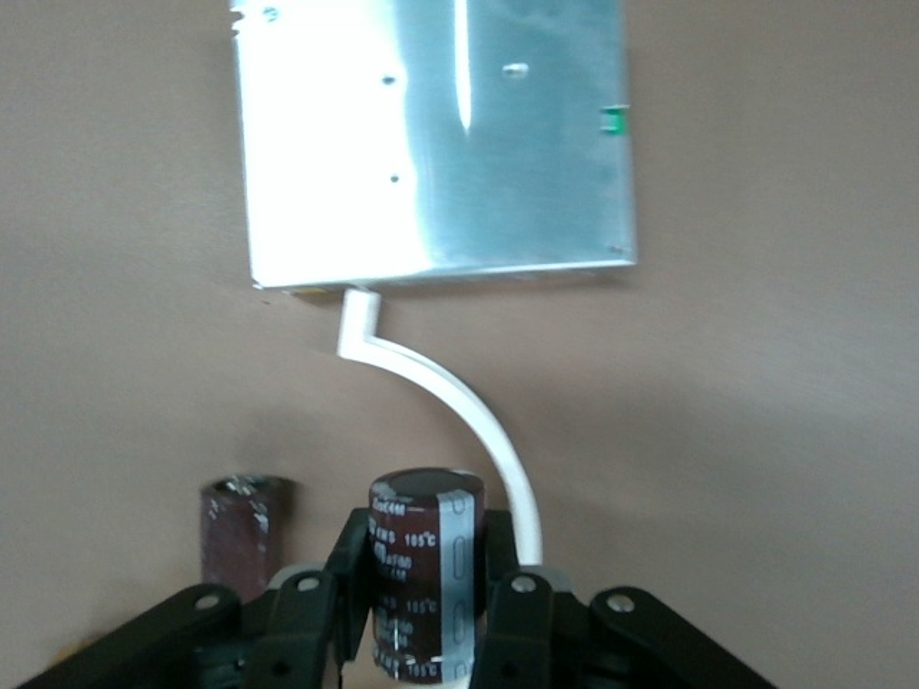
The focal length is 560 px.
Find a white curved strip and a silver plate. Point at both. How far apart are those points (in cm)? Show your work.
White curved strip: at (455, 404), depth ≈ 20.6 cm
Silver plate: at (435, 135), depth ≈ 18.8 cm
Gap across the image ≈ 9.3 cm
Depth gap = 20.6 - 18.8 = 1.8 cm
Distance = sqrt(gap across the image^2 + depth gap^2) = sqrt(9.3^2 + 1.8^2) = 9.5 cm
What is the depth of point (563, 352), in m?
0.230
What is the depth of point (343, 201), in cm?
18.9
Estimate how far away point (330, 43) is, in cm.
18.6
